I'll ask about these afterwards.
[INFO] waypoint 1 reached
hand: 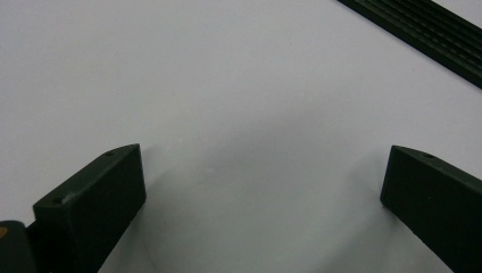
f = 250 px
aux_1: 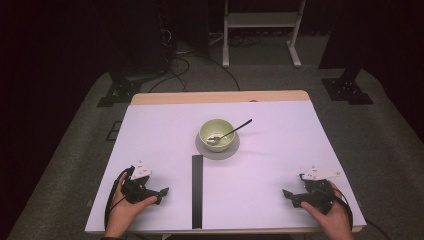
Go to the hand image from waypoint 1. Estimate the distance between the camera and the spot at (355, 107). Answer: 4.5 in
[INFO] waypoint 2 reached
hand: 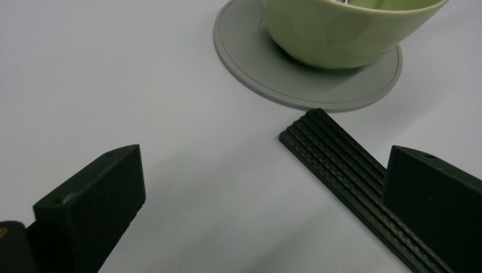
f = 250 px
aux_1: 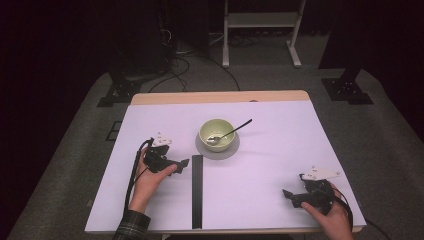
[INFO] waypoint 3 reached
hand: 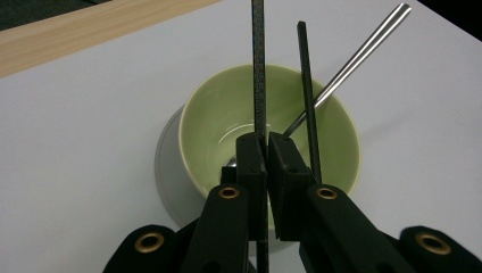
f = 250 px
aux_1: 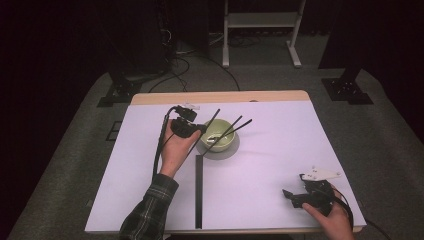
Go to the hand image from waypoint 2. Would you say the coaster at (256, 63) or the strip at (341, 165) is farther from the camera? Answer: the coaster
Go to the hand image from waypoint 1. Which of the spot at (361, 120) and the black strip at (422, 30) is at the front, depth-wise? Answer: the spot at (361, 120)
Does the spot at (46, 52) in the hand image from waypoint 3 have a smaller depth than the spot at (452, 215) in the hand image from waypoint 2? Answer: no
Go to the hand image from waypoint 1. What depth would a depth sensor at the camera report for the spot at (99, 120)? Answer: 4.4 in
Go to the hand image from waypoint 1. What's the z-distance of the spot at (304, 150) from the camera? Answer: 4.1 in
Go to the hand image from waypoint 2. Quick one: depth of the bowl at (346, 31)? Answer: 5.3 in
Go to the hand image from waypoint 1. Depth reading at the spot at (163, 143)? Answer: 4.2 in
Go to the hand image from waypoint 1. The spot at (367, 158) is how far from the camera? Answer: 4.1 in
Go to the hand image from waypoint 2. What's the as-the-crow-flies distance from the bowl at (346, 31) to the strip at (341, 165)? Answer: 3.0 in
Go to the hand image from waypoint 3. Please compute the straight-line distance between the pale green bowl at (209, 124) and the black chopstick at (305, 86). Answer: 3.1 in
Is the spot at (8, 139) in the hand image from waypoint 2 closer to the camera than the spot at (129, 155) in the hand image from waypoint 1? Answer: no
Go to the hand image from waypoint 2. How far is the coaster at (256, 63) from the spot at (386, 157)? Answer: 4.4 in
